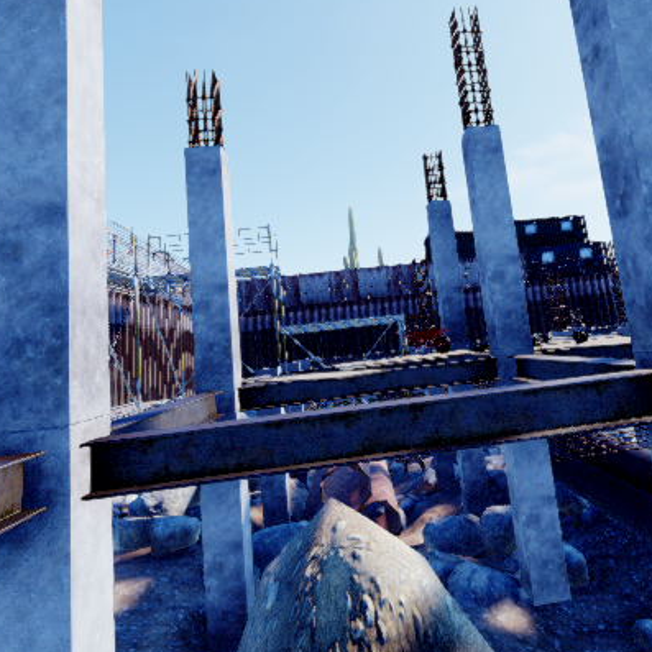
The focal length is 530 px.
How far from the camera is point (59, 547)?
13.1ft

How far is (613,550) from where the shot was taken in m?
10.8

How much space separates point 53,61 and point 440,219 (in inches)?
437

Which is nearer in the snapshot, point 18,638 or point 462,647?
point 18,638

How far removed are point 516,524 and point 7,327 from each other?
8104mm

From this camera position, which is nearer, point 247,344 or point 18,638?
point 18,638

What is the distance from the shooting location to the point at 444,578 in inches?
420

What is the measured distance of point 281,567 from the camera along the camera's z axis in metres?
6.82

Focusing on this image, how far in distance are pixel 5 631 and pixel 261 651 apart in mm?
3126

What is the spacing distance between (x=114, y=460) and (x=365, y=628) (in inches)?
107

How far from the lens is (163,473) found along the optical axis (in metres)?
4.24

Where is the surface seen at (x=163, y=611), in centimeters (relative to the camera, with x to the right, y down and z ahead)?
(-254, 457, 985)

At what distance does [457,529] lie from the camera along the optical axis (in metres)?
13.2

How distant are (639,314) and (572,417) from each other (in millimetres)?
1076

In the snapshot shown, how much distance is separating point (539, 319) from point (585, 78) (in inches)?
1211

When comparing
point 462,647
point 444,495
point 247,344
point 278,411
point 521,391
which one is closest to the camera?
point 521,391

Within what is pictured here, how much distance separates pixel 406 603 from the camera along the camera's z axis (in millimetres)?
5201

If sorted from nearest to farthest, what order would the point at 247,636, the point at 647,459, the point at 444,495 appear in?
the point at 247,636 < the point at 647,459 < the point at 444,495

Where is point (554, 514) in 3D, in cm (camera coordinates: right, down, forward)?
(377, 303, 861)

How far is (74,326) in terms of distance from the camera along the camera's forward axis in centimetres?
411

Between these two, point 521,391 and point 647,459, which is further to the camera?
point 647,459

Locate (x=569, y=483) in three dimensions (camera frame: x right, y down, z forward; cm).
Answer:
(546, 345, 1161)

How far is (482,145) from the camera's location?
8866mm
